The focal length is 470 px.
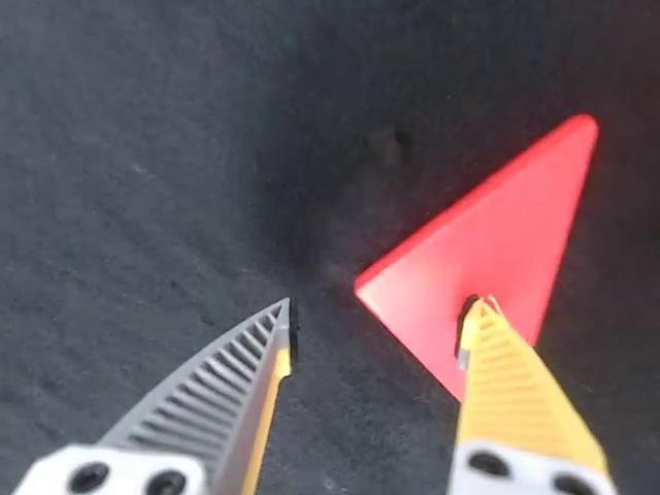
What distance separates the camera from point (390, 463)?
0.503 feet

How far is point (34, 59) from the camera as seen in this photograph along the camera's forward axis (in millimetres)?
109

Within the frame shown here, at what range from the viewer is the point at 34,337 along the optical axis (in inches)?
5.56

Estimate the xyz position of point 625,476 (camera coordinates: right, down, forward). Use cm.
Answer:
(10.0, 7.6, 15.1)

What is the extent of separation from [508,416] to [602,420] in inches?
3.14

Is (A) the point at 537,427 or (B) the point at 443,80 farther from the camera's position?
(B) the point at 443,80

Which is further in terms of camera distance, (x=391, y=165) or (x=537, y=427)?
(x=391, y=165)

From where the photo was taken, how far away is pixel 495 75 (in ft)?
0.346

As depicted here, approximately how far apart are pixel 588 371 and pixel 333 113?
0.337ft

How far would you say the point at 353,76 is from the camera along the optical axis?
0.349 ft

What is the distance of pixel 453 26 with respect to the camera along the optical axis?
0.334 feet

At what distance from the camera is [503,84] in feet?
0.348

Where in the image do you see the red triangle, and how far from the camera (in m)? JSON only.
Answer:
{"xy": [496, 222], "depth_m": 0.119}

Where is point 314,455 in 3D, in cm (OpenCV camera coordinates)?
(-0.2, 7.0, 15.4)

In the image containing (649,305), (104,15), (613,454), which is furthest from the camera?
(613,454)

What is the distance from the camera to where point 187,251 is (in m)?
0.127

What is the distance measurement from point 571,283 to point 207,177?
3.88 inches

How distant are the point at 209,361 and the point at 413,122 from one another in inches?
2.78
